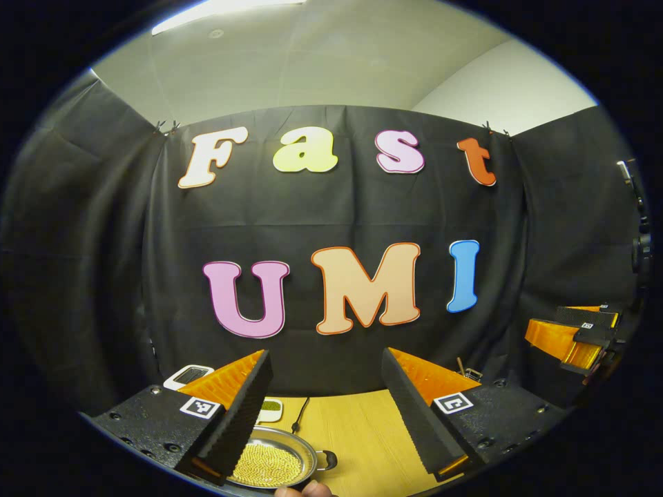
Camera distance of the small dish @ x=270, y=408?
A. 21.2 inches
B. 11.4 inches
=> A.
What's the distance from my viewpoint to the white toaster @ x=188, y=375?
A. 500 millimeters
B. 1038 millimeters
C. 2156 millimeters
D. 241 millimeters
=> A.
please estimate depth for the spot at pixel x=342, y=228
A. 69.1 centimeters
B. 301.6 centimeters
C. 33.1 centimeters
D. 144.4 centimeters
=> A.
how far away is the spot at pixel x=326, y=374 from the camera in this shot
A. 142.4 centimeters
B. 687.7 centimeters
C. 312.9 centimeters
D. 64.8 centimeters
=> D.
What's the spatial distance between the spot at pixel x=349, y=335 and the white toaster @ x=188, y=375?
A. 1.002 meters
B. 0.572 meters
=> B.
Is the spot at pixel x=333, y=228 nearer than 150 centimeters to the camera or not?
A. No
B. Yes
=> B.
